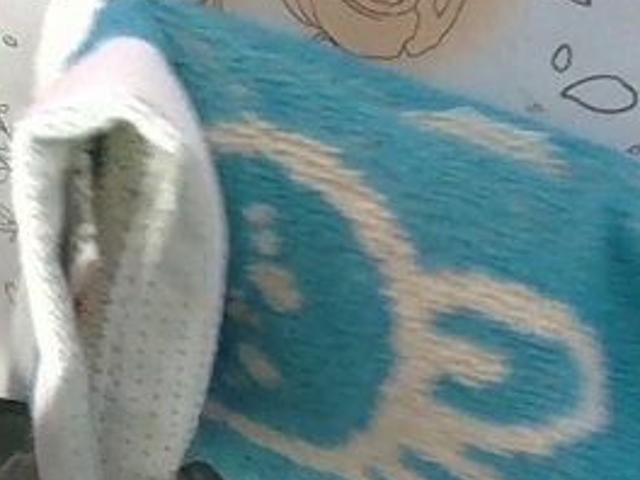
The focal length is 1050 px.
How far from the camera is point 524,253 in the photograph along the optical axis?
13.2cm

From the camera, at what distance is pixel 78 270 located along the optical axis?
0.425 ft

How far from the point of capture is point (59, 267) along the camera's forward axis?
129mm

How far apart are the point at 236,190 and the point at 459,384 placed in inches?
1.48

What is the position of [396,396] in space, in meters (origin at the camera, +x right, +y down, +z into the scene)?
(0.009, 0.021, 0.141)

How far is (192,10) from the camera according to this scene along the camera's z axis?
0.146 m

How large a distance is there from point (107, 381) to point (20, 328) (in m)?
0.085

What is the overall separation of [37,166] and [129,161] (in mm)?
12

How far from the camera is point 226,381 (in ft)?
0.481

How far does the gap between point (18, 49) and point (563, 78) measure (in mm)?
94

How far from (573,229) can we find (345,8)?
0.046m

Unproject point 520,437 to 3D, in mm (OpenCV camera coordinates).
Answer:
(24, 25, 137)

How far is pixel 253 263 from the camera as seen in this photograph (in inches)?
5.50

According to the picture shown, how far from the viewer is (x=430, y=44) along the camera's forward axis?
14.9cm

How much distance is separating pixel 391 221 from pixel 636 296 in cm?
2.9

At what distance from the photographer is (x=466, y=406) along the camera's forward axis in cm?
13.8

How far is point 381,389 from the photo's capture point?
0.461 ft

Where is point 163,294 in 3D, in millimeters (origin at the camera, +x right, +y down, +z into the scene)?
(-20, 7, 129)
